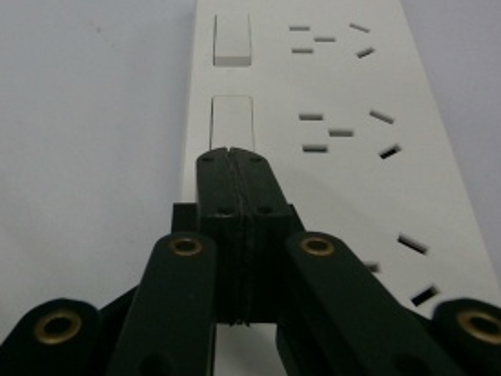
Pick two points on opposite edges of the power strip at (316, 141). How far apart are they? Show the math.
True size: about 8.3 cm
Endpoints: (186, 141), (447, 141)
Size in the image = 447 - 186 = 261 px
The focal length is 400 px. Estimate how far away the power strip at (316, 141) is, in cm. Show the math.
Depth = focal length * true size / size in the image = 400 * 8.3 / 261 = 12.7 cm
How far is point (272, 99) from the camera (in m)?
0.137
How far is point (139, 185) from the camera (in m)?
0.149
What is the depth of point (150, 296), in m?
0.059
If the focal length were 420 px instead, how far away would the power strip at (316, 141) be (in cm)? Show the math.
Depth = focal length * true size / size in the image = 420 * 8.3 / 261 = 13.4 cm
